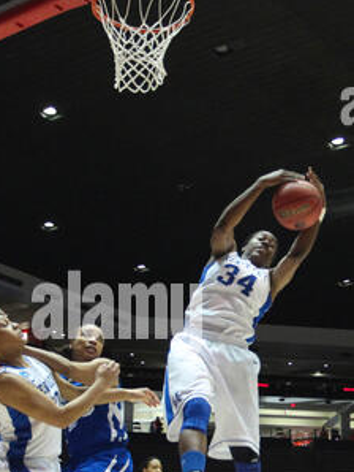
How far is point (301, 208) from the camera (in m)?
4.859
